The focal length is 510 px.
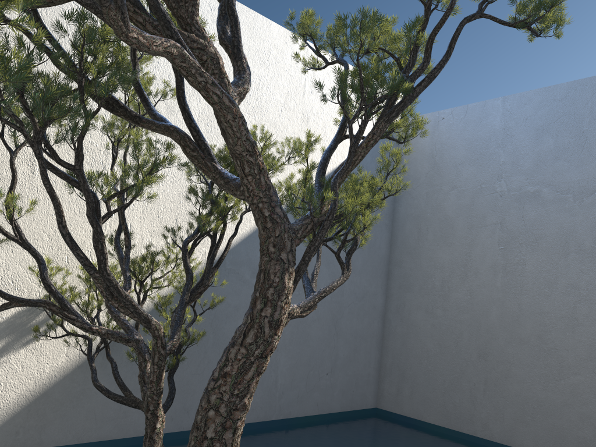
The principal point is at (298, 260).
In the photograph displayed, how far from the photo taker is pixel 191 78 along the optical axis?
146cm

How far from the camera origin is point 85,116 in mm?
1530

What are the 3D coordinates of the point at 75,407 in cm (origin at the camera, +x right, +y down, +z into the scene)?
(-127, 84, 295)

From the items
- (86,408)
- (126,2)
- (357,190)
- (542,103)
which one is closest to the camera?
(126,2)

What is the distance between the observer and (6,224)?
2.69 meters

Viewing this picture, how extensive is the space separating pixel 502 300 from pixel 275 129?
7.24ft

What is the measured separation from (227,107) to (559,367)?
10.6 feet

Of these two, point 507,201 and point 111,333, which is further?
point 507,201

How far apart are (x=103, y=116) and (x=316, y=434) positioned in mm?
2630

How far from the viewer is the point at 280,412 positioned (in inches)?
157

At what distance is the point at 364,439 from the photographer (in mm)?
3827

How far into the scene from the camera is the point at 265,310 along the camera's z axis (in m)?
1.59

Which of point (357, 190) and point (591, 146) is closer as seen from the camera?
point (357, 190)

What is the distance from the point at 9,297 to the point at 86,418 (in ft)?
4.10

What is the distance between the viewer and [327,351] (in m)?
4.34

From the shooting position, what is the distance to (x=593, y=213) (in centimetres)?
362

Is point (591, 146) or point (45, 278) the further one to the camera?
point (591, 146)

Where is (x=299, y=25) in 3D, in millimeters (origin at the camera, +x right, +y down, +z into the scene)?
(6, -1042, 2277)

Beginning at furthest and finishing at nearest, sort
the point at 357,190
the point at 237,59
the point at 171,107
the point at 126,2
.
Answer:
the point at 171,107, the point at 357,190, the point at 237,59, the point at 126,2

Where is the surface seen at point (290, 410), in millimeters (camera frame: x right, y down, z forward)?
(-58, 1180, 4070)

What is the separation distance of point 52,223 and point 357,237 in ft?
5.69

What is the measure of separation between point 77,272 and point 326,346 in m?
2.15

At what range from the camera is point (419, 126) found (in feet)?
7.20
